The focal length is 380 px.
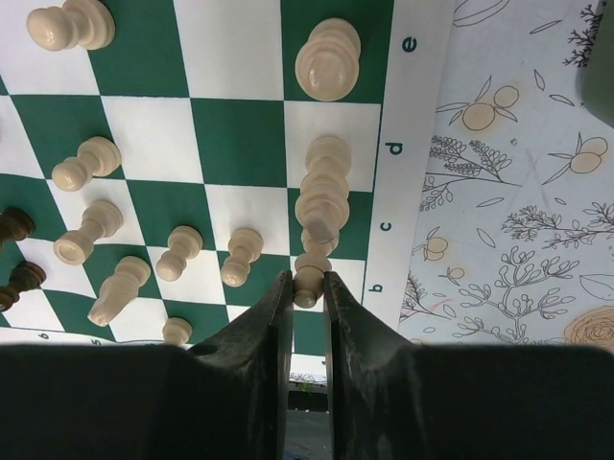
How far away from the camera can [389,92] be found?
136mm

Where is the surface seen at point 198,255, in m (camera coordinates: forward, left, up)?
(0.189, 0.057, -0.011)

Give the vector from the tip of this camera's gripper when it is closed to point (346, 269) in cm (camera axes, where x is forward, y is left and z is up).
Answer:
(3.6, -1.9, 0.2)

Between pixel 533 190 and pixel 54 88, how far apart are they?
0.197 metres

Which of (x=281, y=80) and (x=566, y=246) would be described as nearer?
(x=281, y=80)

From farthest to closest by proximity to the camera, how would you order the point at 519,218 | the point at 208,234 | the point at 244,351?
the point at 208,234, the point at 519,218, the point at 244,351

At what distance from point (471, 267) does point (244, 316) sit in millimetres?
123

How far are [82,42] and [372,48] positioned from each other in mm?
98

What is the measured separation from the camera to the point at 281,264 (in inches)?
7.37

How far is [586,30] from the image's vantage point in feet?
0.394

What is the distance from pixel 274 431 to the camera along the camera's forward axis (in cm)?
7.8

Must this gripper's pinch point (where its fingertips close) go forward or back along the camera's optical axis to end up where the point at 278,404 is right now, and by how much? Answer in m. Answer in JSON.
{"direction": "back", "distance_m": 0.065}

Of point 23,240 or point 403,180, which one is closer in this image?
point 403,180

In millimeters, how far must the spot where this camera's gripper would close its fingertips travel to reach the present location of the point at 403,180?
58

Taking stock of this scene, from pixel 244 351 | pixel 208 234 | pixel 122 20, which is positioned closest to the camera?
pixel 244 351

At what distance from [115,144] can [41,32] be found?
0.053 meters

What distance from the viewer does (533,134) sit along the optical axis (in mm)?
140

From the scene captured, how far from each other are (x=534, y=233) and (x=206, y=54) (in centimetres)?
15.4

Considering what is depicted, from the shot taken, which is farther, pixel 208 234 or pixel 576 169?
pixel 208 234

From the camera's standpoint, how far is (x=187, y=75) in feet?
0.458

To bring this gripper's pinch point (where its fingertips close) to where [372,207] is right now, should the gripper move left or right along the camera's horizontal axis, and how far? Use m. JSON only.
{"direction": "right", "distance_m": 0.029}

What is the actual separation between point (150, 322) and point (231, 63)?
158mm

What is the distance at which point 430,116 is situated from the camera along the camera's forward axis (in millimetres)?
139

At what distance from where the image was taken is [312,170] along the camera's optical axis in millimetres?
130

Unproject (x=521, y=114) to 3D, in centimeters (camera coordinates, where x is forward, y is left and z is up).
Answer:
(13.7, -7.7, 4.4)

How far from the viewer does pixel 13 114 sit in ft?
0.507

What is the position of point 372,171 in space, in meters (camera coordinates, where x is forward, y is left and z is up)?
(0.154, -0.025, 0.026)
